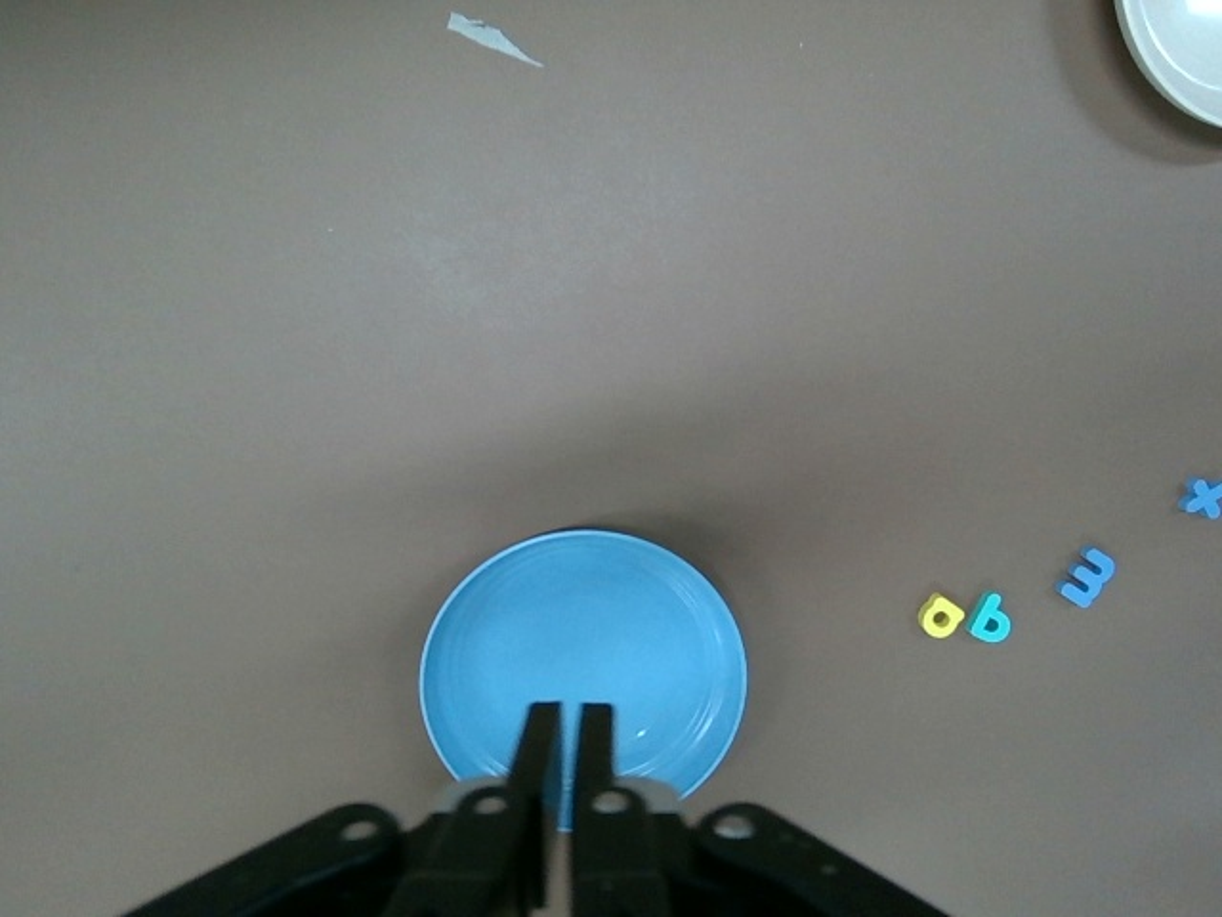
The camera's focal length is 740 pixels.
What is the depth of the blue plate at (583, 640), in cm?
44.3
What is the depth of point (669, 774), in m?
0.47
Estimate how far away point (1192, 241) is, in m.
0.45
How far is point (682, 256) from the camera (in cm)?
42.8
